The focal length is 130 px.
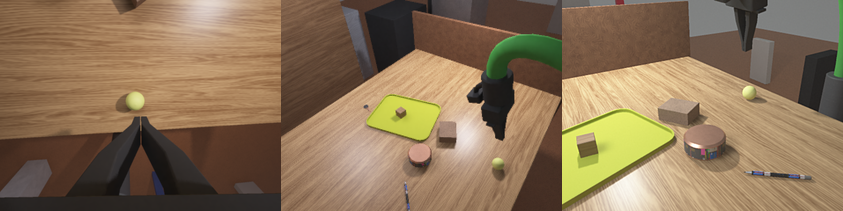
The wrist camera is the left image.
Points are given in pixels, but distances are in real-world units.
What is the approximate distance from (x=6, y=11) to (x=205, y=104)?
1.379 ft

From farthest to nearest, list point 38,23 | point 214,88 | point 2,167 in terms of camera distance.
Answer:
1. point 2,167
2. point 214,88
3. point 38,23

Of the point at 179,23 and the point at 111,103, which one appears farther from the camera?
the point at 111,103

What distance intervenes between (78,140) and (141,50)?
48.72 inches

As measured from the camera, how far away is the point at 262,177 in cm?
178.4

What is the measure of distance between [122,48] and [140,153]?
129.9 centimetres

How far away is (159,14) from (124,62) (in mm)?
105

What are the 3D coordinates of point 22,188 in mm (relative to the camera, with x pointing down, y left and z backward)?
(657, 935, -1013)

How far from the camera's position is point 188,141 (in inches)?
54.41

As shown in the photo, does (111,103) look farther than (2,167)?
No

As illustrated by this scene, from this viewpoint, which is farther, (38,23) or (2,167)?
(2,167)

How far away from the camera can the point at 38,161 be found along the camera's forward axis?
1.255 m

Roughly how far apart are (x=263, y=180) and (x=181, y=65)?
8.373 feet

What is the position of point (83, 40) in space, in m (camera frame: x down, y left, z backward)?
(-0.119, 0.105, -0.235)

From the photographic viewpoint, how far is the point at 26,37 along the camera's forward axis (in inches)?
8.84

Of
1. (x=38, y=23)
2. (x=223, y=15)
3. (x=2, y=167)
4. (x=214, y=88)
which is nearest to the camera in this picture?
(x=38, y=23)

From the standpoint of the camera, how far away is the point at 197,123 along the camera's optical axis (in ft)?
1.106

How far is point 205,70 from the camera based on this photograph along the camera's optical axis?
281mm

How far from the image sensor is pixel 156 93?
0.291 m

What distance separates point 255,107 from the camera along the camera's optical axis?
336mm

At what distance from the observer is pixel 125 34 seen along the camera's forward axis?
0.238 meters

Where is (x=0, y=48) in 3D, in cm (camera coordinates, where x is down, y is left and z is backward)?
(-10.0, 24.9, -22.7)

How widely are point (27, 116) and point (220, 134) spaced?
1597 millimetres
